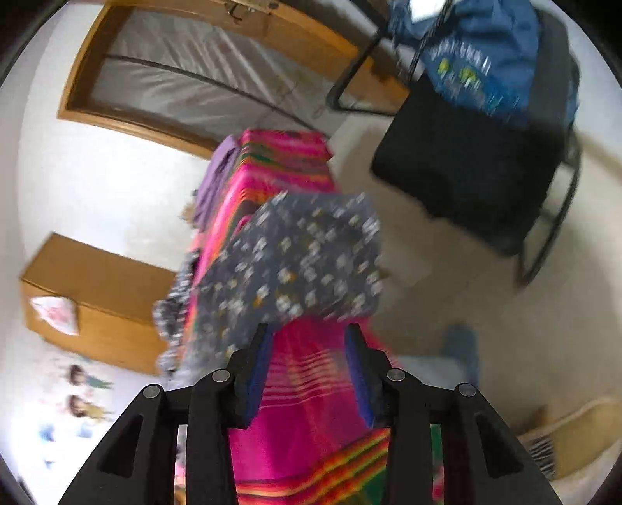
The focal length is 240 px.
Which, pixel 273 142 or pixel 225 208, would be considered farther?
pixel 273 142

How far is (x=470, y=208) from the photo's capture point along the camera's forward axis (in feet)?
1.08

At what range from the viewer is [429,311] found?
2.405 feet

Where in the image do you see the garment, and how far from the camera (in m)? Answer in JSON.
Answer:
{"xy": [295, 264], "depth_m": 0.155}

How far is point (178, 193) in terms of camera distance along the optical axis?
1394mm

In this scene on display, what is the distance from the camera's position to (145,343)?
1299 mm

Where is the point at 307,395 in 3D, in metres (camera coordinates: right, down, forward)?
(-0.002, 0.083, 0.122)

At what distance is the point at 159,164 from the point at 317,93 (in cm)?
121.0

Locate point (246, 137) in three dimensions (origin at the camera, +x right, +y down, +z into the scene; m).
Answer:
(-0.152, -0.277, 0.514)

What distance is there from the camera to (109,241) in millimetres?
1393

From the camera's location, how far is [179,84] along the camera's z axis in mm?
1157

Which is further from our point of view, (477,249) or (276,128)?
(276,128)

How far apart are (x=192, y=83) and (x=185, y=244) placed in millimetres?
1199

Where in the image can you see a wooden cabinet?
[97, 303]

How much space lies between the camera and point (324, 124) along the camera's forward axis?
1685mm

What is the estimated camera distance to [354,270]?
6.65 inches

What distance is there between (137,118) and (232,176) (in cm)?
150.4

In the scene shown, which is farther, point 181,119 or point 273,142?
point 181,119

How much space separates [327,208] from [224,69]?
172.1 cm
